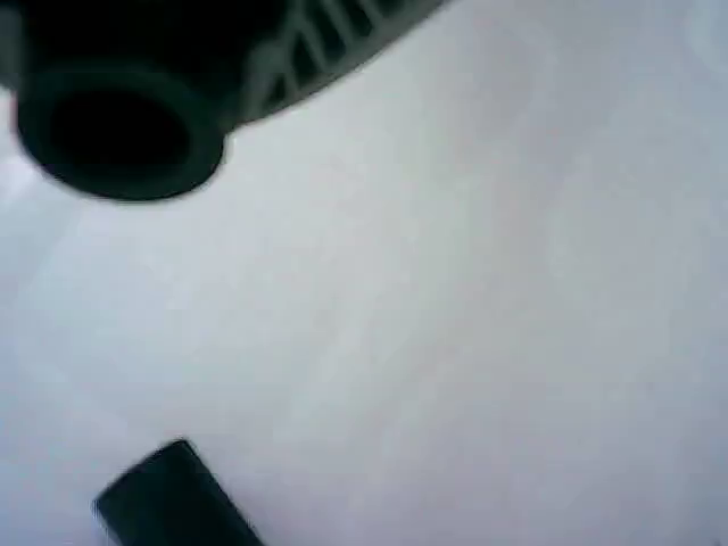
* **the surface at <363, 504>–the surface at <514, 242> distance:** 15.3 cm.
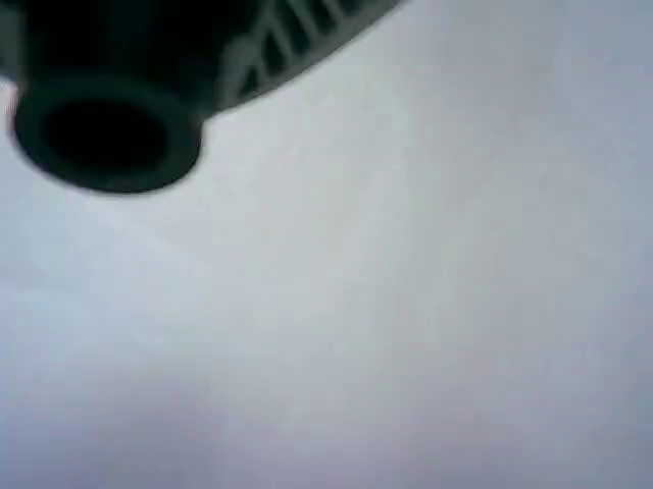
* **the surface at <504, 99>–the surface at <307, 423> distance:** 17.4 cm.
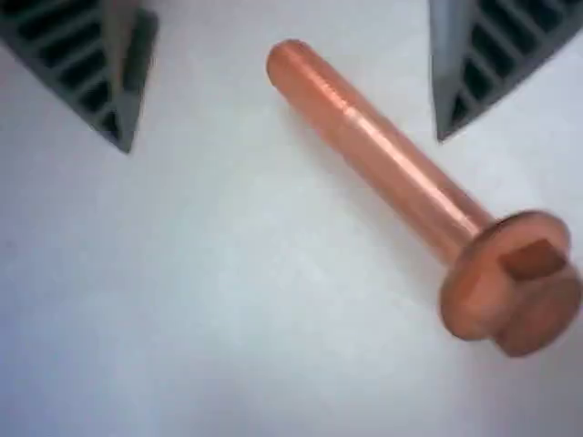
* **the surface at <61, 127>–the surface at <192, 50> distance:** 4.4 cm.
